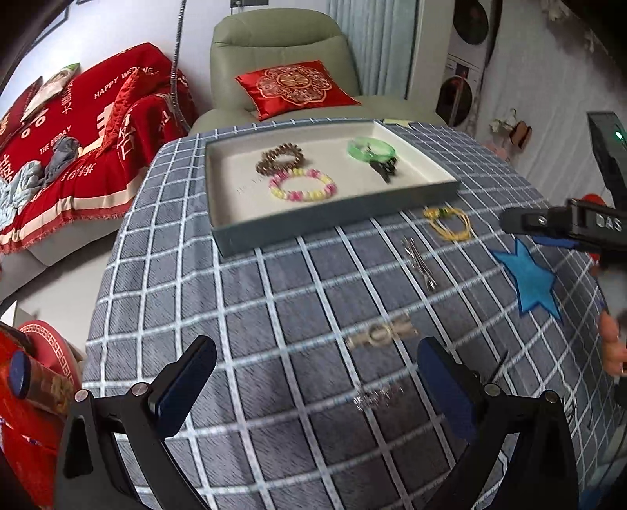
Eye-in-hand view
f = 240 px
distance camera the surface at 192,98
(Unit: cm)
approximately 111.3 cm

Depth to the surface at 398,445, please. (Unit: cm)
approximately 11.6 cm

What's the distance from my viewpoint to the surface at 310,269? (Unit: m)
approximately 0.200 m

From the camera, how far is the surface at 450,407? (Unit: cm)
approximately 6.8 cm

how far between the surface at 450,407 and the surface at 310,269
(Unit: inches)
approximately 5.9 in

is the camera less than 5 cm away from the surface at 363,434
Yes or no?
no

